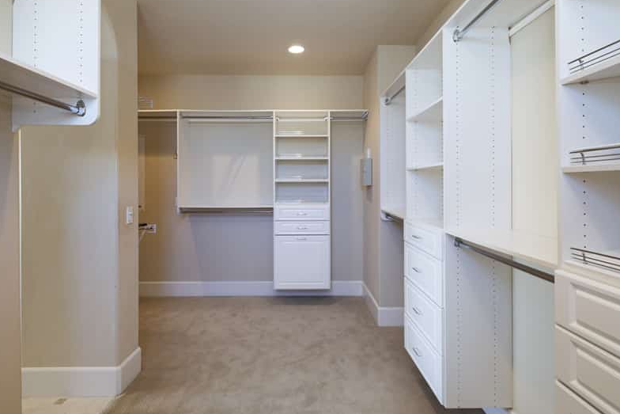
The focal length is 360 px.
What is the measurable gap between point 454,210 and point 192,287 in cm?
349

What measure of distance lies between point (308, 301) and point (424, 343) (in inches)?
87.3

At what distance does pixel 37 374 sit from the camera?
2242 millimetres

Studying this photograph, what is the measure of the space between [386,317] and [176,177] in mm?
2853

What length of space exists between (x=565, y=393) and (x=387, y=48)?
3.19 metres

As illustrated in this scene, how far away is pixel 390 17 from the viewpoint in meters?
2.92

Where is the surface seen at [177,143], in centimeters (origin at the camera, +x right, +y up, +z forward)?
(-145, 69, 395)

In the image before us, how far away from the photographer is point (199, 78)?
4.32 m

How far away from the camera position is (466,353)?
1809mm

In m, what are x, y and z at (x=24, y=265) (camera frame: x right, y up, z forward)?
(-1.77, -0.36, 2.21)

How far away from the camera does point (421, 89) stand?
2503 millimetres

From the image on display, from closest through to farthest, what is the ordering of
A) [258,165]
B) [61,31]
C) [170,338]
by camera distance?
1. [61,31]
2. [170,338]
3. [258,165]

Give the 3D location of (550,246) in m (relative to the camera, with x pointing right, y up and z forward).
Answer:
(0.91, -0.15, 1.37)

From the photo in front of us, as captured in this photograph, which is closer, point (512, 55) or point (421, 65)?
point (512, 55)

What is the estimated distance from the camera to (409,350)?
7.82 feet

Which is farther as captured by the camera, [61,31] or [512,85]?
[512,85]

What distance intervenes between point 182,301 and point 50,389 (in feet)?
6.35

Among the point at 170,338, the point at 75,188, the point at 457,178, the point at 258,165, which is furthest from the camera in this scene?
the point at 258,165

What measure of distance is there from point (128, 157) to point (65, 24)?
3.78 feet

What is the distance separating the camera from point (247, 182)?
14.4 ft

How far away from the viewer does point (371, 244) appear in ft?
12.8

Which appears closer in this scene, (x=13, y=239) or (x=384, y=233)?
(x=13, y=239)

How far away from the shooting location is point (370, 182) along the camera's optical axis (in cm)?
384
